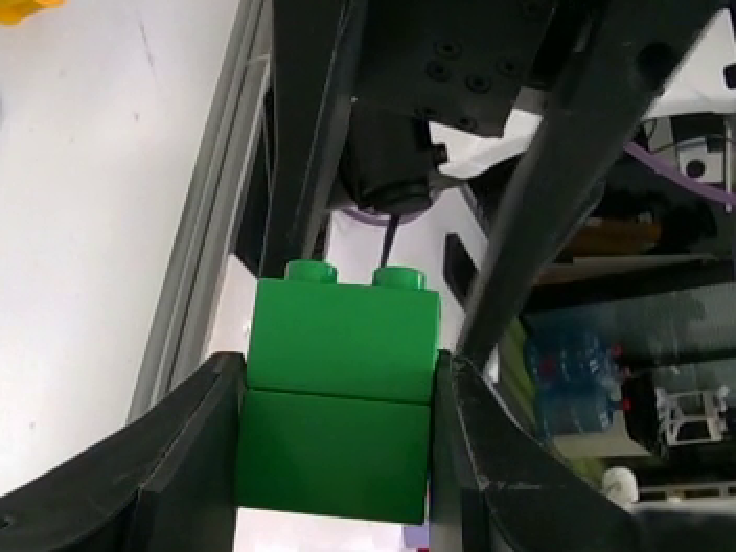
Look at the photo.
<question>Could you check which is nearer to the camera, the spot at pixel (26, 423) or the spot at pixel (189, 477)?</question>
<answer>The spot at pixel (189, 477)</answer>
<question>If I drew a straight line from the spot at pixel (55, 233) to the spot at pixel (519, 385), how long would it be?</question>
<answer>3.972 metres</answer>
<question>What depth does the camera see the spot at pixel (567, 86) at?</question>
<answer>0.153 metres</answer>
